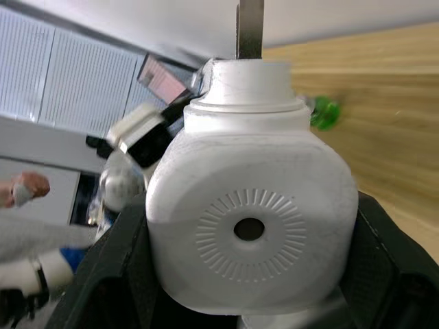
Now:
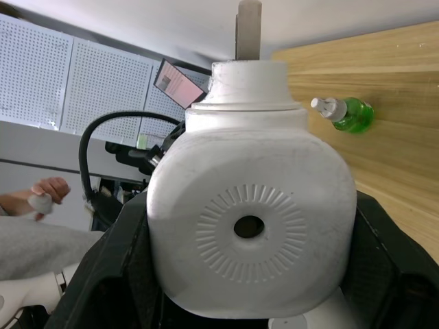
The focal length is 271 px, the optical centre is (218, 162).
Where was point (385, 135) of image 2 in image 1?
[348, 131]
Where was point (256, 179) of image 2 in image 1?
moved
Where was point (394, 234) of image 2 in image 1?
on the gripper
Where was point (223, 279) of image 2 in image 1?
moved
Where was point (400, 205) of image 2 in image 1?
hidden
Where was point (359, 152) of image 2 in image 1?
hidden
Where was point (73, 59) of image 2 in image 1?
[53, 50]
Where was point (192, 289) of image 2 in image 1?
moved
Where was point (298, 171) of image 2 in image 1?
moved
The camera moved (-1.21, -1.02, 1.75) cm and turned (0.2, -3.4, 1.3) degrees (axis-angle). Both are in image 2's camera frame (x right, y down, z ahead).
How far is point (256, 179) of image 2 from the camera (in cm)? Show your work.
Same point in image 1: it moved, so can't triangulate
Depth ≈ 6.8 cm
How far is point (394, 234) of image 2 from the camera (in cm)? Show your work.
Same point in image 1: it moves with the camera, so can't triangulate
Depth ≈ 6.3 cm
